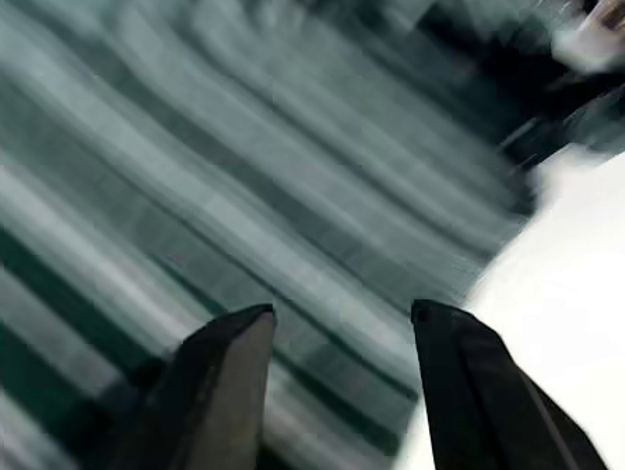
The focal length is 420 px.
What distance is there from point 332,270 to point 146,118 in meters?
0.092

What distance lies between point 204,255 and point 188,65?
0.103 metres

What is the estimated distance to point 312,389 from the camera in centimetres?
12.4

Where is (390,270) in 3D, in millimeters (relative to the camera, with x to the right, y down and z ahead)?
(31, 14, 164)

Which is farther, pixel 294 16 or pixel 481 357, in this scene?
pixel 294 16

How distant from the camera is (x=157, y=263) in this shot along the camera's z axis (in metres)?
0.134

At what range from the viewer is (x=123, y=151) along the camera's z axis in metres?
0.159

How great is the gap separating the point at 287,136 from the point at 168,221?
2.86 inches

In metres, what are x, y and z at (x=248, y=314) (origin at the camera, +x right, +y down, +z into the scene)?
(-0.013, 0.016, 0.087)

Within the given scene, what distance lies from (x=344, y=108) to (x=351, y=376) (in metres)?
0.144

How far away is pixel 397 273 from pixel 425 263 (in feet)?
0.057

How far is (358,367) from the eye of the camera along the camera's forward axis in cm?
13.1

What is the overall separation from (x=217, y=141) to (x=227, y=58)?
5.9 cm

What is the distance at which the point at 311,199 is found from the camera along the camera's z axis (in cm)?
17.5

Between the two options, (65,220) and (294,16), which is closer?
(65,220)

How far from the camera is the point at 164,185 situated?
155mm

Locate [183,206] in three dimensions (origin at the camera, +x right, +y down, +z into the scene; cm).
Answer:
(-4.4, -0.9, 15.2)

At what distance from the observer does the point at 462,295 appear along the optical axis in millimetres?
171

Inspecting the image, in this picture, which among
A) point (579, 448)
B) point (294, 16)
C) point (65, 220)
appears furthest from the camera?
point (294, 16)

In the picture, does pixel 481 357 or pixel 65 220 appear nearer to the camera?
pixel 481 357

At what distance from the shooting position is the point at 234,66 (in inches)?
8.36

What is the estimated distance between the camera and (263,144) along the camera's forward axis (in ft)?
0.611

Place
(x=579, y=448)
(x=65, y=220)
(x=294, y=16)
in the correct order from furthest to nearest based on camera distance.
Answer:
(x=294, y=16) → (x=65, y=220) → (x=579, y=448)
